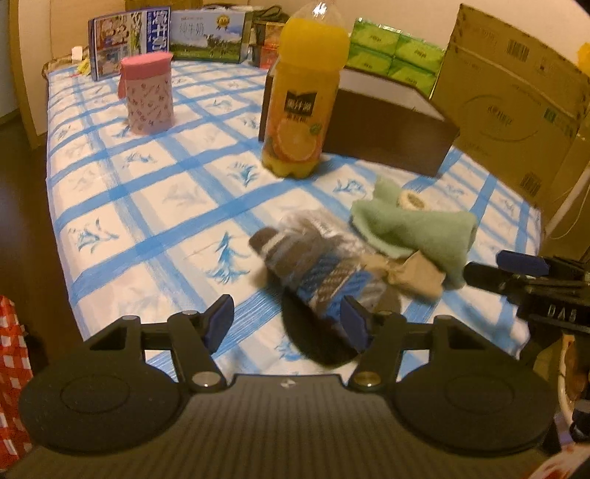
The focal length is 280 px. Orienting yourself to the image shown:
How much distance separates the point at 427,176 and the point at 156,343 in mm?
522

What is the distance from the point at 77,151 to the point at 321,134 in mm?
410

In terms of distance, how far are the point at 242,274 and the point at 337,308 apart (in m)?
0.10

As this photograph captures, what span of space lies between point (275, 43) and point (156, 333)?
37.11 inches

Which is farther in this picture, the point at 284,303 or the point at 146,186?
the point at 146,186

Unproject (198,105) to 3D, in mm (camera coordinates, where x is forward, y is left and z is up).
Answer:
(520, 190, 272)

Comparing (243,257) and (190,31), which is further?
(190,31)

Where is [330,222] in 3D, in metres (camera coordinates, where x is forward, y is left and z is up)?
(0.317, -0.050, 0.012)

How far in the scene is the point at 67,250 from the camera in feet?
0.79

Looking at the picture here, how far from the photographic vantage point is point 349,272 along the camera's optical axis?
0.23 meters

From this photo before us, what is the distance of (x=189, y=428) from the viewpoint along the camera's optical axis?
0.139 feet

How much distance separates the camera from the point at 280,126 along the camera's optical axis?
0.34 meters

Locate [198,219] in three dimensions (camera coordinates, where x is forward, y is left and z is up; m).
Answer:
(0.304, 0.102, 0.016)

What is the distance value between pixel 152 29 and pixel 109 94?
330 millimetres

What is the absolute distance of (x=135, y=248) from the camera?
260 mm

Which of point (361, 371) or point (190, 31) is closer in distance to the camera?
point (361, 371)

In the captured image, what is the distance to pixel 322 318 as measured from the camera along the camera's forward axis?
0.683 ft

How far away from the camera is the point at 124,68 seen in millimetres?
332

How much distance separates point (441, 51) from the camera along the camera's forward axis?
0.53 metres

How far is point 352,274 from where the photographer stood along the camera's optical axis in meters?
0.23

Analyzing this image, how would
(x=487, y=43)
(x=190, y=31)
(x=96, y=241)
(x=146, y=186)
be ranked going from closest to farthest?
1. (x=96, y=241)
2. (x=146, y=186)
3. (x=487, y=43)
4. (x=190, y=31)

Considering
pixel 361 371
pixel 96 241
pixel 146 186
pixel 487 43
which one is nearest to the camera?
pixel 361 371

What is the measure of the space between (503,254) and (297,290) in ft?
0.68
